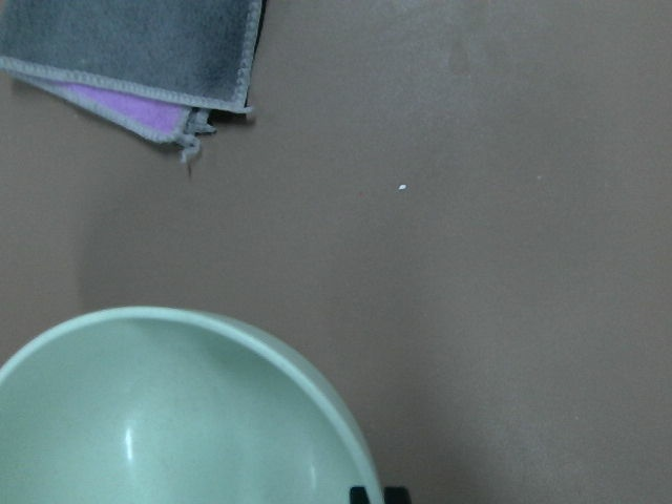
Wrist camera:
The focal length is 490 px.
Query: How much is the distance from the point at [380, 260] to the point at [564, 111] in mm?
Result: around 108 millimeters
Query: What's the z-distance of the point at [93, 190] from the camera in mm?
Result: around 253 millimeters
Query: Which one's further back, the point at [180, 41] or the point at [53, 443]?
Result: the point at [180, 41]
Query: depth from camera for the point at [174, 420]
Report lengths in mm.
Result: around 203 millimeters
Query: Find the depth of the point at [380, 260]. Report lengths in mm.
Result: around 235 millimeters
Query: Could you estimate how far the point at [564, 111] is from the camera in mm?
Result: around 221 millimeters
